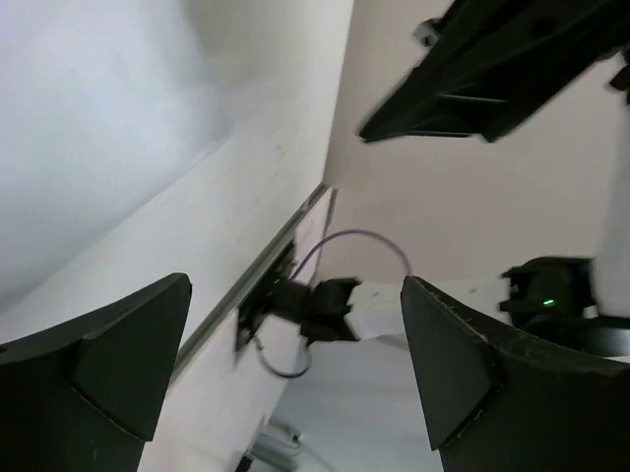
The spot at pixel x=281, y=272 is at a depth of 599 millimeters.
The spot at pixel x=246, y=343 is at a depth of 565 millimeters.
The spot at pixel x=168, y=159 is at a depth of 264 millimeters.
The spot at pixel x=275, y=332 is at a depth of 727 millimeters.
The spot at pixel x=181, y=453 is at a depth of 453 millimeters.
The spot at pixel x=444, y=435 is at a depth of 103 millimeters.
